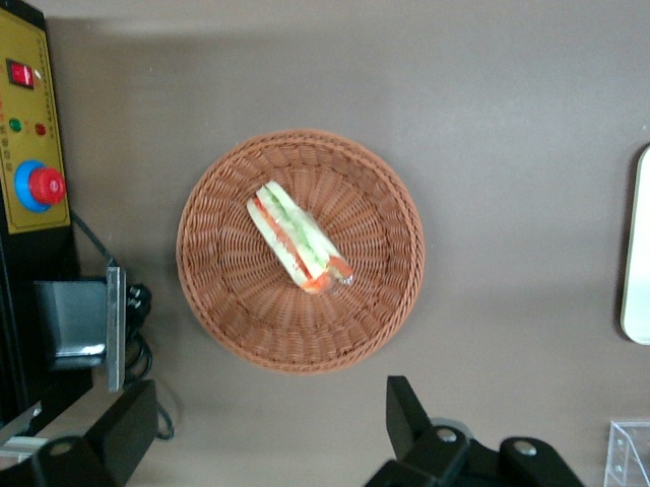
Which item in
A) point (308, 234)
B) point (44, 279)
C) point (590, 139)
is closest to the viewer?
point (308, 234)

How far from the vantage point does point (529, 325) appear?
0.53m

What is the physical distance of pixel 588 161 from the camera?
49.0 cm

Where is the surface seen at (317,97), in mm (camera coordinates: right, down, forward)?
(-13, -187, 486)

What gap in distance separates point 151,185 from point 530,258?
0.50m

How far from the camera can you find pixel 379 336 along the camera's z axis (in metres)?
0.48

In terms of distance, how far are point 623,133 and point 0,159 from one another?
2.310 feet

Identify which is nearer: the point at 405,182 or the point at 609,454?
the point at 405,182

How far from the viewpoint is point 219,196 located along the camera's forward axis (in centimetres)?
47.9

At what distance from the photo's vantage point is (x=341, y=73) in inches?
18.93

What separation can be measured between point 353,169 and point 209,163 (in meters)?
0.19

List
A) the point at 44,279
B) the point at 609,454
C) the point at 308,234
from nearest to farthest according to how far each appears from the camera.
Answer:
the point at 308,234 → the point at 44,279 → the point at 609,454

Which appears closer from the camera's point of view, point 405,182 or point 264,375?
point 405,182

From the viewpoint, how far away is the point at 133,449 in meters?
0.12

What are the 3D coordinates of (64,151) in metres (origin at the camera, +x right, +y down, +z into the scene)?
(-0.340, -0.125, 0.504)

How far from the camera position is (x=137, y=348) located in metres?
0.54

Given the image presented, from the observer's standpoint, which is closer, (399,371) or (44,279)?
(44,279)

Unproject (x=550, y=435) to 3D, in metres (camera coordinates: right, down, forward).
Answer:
(0.315, 0.264, 0.552)

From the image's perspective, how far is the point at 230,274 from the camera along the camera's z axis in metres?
0.51

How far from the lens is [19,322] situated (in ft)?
1.37

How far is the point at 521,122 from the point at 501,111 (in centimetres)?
2.9

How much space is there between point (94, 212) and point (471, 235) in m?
0.49

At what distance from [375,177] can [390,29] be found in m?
0.18
